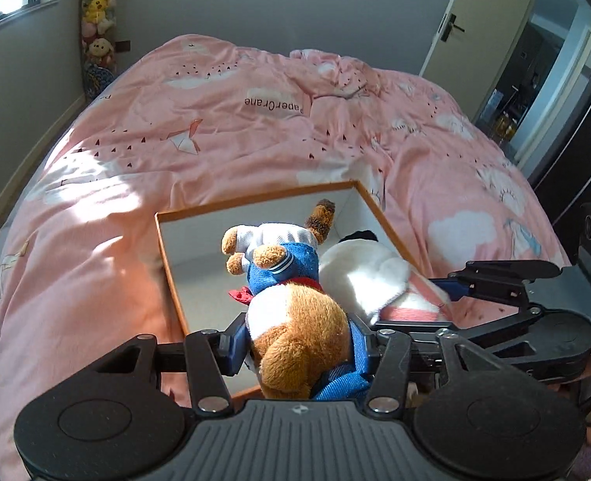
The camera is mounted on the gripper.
The surface at (388,129) has a depth from the camera of 0.86 m.
The photo places the surface at (302,33) at a depth of 1.71 m.
The distance from the camera to the surface at (403,52) comes out to 1.82 m.
The camera's distance to the surface at (255,8) is greater than its distance to the surface at (70,299) by 1.30 m.
In the real scene, the surface at (285,24) and the surface at (427,463) are separated by 2.24 m, point to point.
From the surface at (255,8) to the surface at (70,299) it is 2.10 m.
